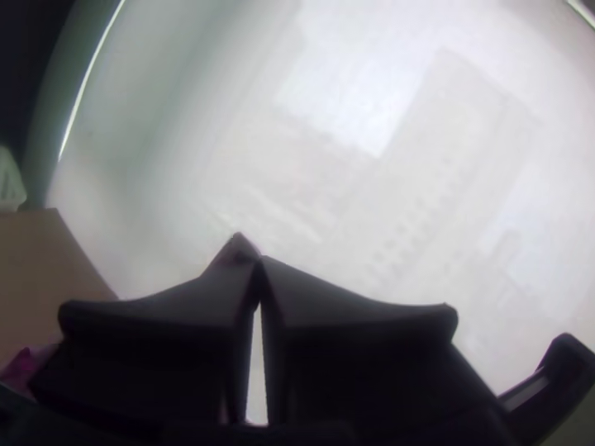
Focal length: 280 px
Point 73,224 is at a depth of 80 cm.
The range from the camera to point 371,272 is 53 cm.
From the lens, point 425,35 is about 41 cm away.
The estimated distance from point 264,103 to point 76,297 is 58 cm.
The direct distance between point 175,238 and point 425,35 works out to 71 cm.
